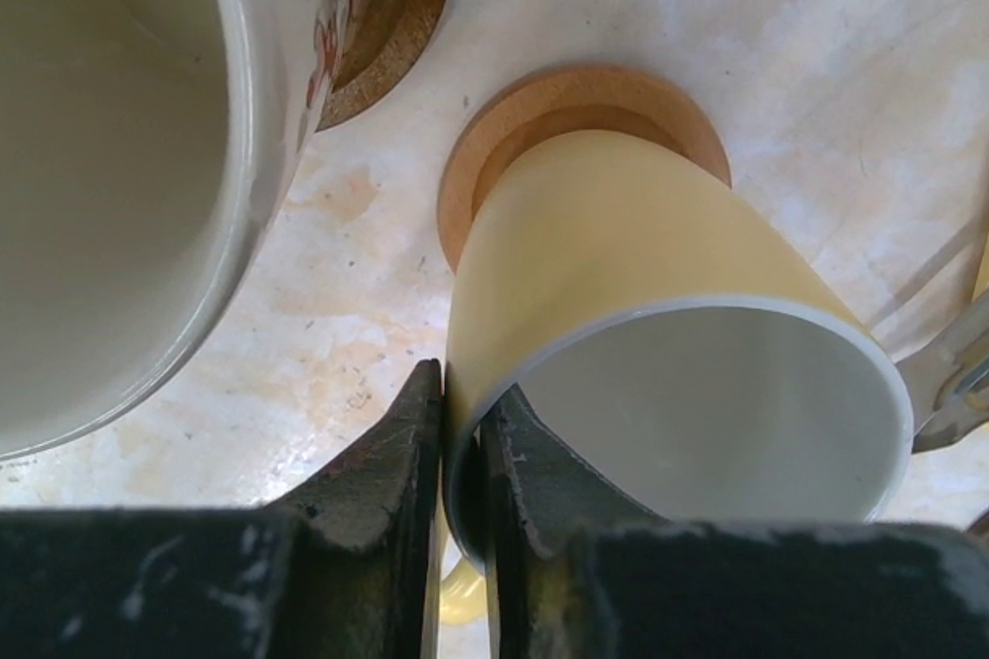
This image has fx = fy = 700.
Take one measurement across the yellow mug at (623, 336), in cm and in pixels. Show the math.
Real size ≈ 6.7 cm
Opposite edges: (447, 358), (845, 309)
Size in pixels = √((845 − 447)² + (358 − 309)²) = 401 px
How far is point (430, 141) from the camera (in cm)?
20.9
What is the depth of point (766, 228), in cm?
13.2
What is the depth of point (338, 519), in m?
0.070
